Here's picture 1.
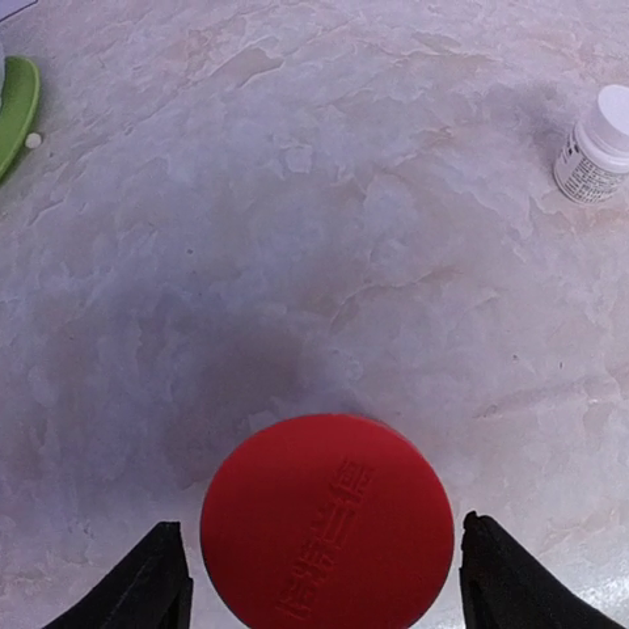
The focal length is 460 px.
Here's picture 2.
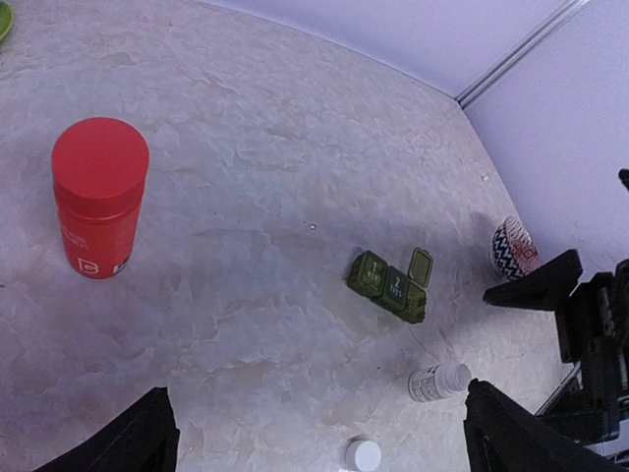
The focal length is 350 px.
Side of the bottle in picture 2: right.
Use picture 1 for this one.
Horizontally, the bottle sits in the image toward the right.
